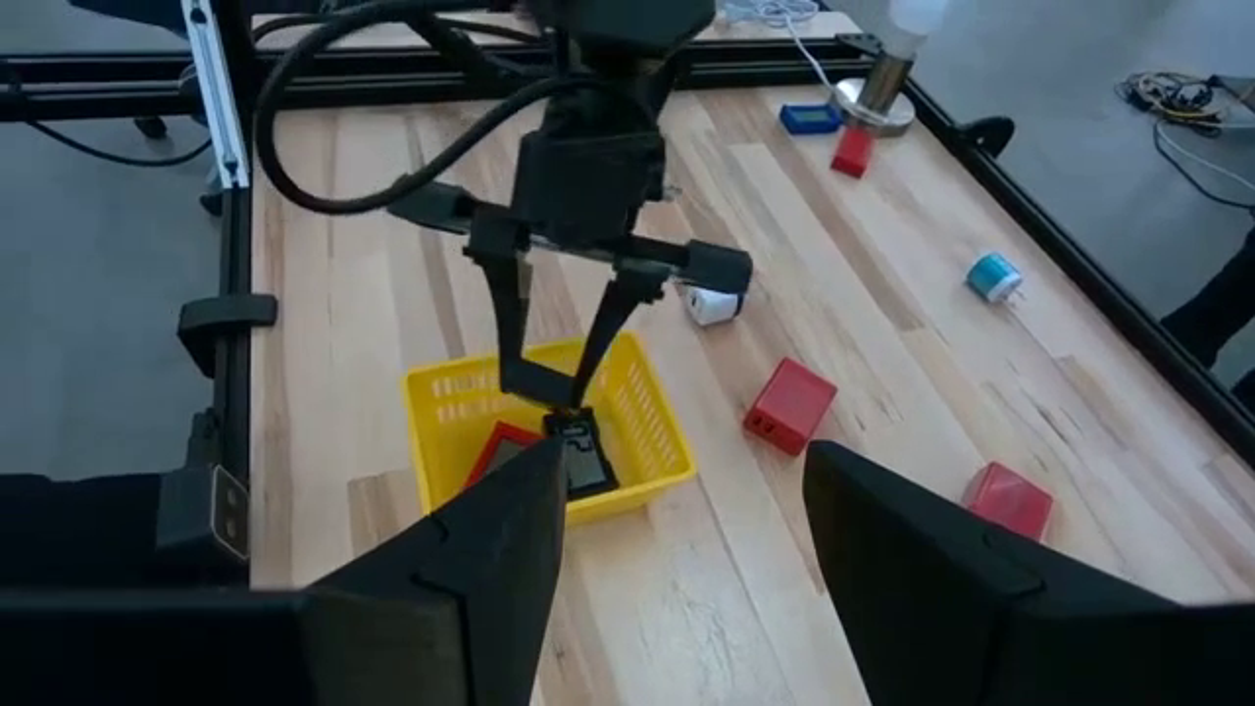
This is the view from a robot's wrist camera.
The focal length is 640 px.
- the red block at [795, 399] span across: 4.3 centimeters
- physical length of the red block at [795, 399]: 6.0 centimeters
